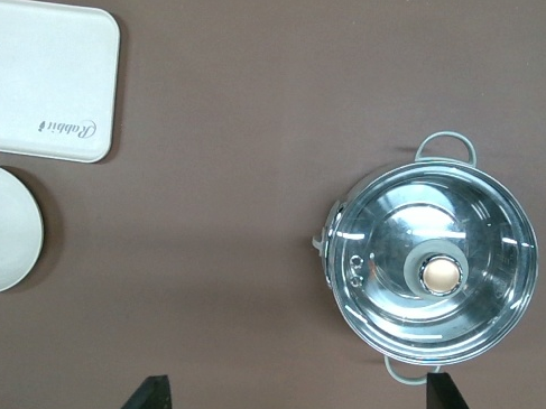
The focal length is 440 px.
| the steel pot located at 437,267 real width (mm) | 237 |
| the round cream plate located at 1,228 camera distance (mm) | 655 |
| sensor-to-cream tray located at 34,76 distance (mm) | 635 |
